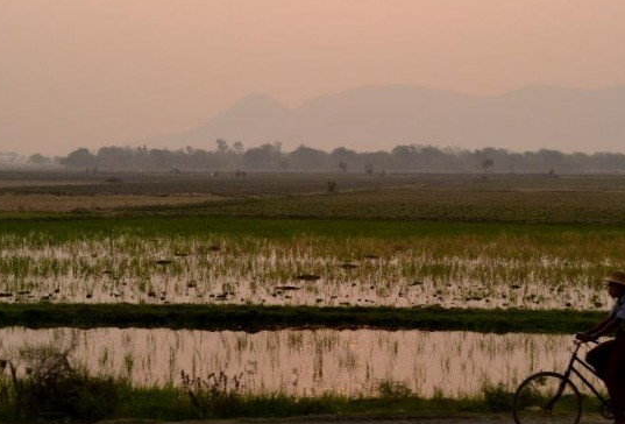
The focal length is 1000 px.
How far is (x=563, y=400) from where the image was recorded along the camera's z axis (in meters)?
11.1

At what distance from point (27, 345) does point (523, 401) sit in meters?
10.8

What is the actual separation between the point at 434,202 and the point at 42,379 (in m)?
66.0

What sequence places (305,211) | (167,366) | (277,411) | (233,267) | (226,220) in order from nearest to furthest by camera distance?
(277,411), (167,366), (233,267), (226,220), (305,211)

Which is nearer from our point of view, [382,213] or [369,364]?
[369,364]

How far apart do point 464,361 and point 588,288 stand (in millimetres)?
10523

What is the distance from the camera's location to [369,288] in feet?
91.0

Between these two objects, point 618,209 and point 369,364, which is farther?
point 618,209

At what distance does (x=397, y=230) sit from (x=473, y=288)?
740 inches

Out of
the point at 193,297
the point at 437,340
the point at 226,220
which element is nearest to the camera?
the point at 437,340

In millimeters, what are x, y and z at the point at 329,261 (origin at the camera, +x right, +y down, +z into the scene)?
(588, 1665, 33763)

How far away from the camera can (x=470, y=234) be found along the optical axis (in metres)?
43.8

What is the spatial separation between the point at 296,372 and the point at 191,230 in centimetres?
2958

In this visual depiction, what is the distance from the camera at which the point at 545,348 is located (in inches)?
764

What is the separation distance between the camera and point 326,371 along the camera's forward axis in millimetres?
17194

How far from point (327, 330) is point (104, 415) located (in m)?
9.10

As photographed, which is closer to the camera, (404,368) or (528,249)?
(404,368)

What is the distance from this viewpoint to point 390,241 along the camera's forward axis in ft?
133

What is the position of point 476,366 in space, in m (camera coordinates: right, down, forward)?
(2.91, 2.73, 17.75)

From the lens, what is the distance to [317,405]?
43.9 feet

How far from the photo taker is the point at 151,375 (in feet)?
54.4

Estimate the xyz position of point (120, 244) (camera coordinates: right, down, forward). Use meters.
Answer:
(-7.44, 1.24, 39.03)

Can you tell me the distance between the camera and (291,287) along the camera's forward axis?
27.6 metres
